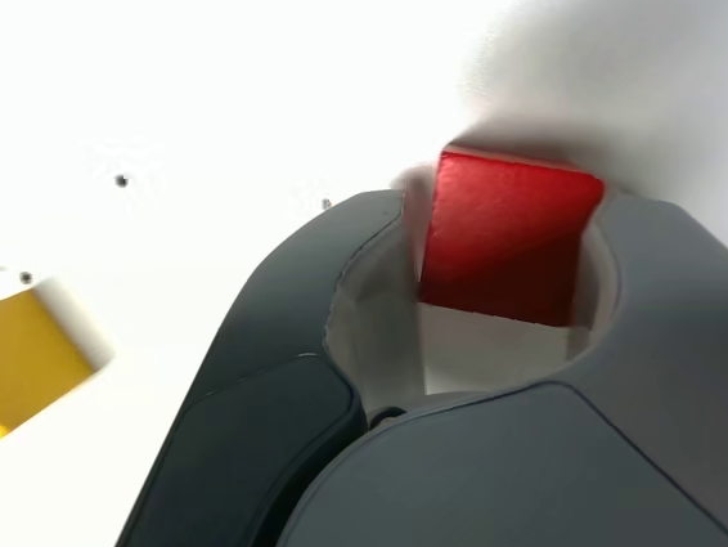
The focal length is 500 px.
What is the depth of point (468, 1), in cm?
14.8
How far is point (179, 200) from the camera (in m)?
0.174
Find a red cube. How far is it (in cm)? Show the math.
Pixel: (508, 234)
Endpoints: (496, 315), (523, 160)
Size in pixels = √((523 - 496)² + (315 - 160)²) = 157 px
Physical size ≈ 3.8 cm
Distance from the camera = focal length × physical size / size in pixels = 500 × 3.8 / 157 = 12.1 cm
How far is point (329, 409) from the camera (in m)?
0.067
